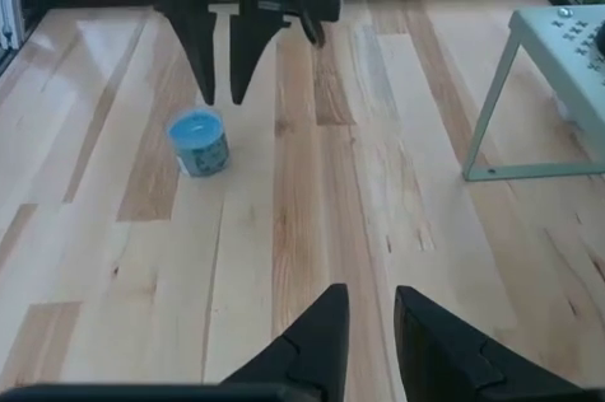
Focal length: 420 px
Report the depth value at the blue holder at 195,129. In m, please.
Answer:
0.364 m.
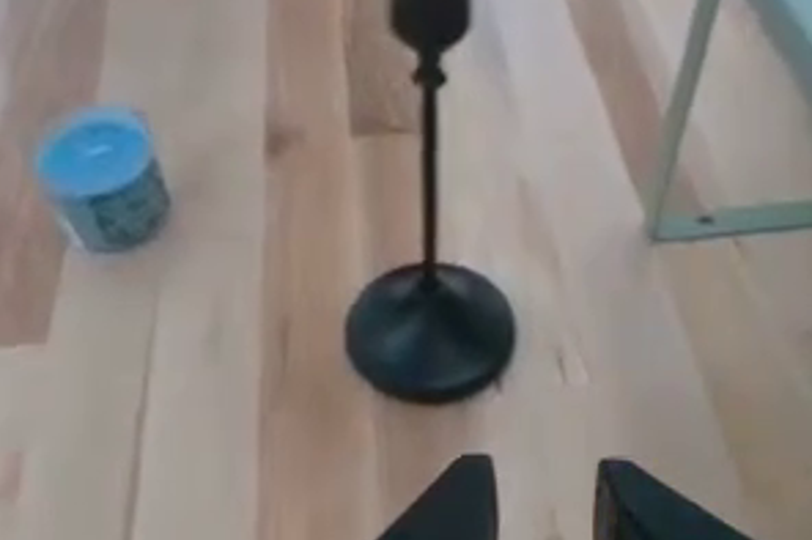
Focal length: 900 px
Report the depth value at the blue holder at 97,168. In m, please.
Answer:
0.375 m.
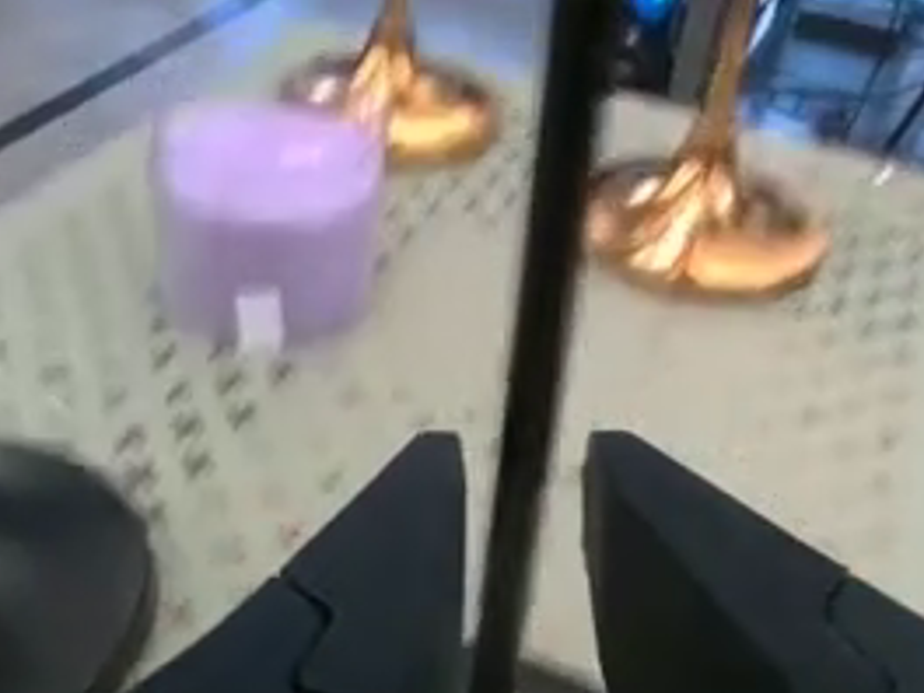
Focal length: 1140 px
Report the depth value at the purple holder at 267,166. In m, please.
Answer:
0.243 m.
